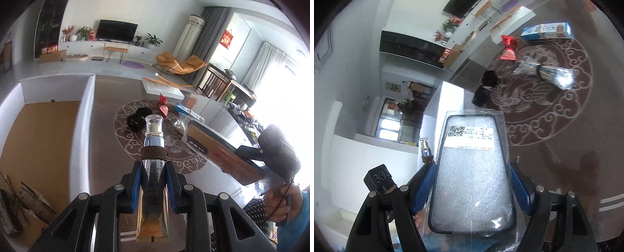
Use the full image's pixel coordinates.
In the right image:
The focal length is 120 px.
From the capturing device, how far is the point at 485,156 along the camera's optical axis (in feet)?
0.372

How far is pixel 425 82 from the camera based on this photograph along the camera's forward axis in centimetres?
402.0

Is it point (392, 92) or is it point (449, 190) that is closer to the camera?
point (449, 190)

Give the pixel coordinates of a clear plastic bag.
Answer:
(472, 174)

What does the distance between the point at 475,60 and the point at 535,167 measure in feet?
1.553

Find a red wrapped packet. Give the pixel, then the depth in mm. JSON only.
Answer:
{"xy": [508, 49], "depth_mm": 256}

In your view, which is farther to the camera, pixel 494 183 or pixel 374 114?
pixel 374 114

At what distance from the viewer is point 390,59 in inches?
104.90

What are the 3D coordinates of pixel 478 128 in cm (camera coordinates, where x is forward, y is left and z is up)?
(14.1, -0.9, 0.6)

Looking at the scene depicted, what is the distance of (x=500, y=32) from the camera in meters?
0.296

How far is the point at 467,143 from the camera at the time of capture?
126 millimetres

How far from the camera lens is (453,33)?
7.029ft

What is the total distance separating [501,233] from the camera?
0.221 ft

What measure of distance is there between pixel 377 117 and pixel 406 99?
59.35 inches

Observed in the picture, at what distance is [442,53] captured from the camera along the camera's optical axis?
2632 millimetres

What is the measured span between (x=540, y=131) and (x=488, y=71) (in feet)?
0.721

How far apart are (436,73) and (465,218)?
4722 millimetres

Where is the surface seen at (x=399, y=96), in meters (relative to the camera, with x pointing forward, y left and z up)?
(4.379, 3.134, 1.613)

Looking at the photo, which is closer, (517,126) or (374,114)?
(517,126)
